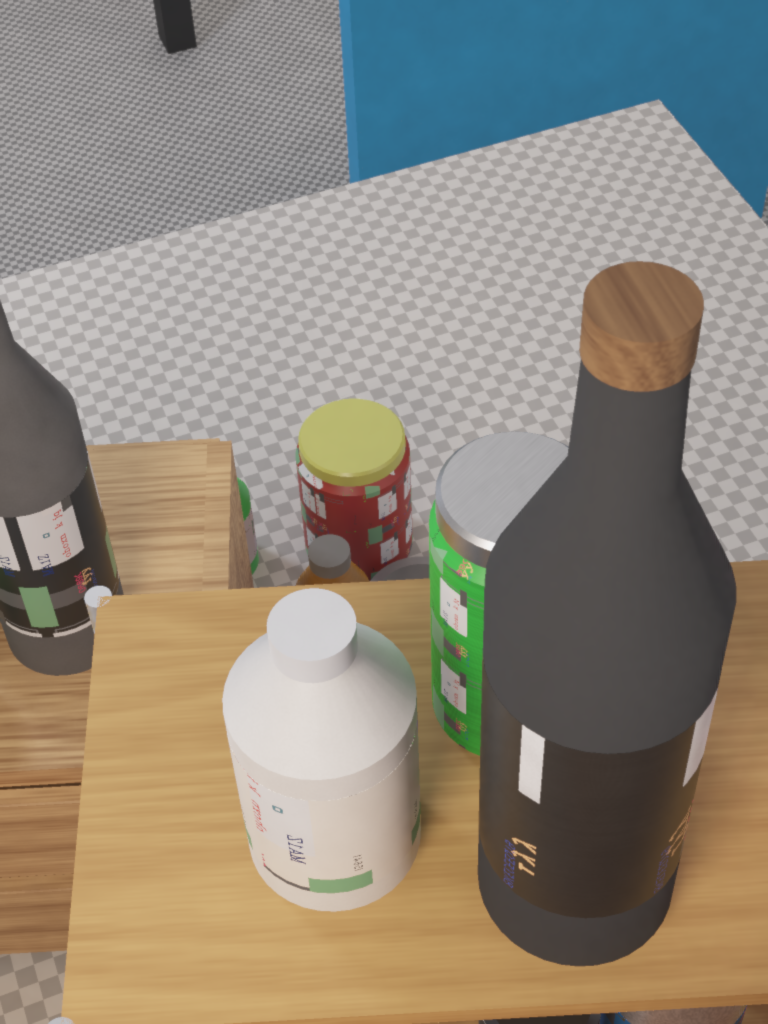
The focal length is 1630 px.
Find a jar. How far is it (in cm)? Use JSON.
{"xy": [357, 481], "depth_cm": 122.8}
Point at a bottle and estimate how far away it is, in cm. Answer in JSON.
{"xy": [603, 644], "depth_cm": 46.5}
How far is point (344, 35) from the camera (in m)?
2.253
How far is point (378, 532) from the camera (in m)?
1.274
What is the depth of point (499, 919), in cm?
61.7
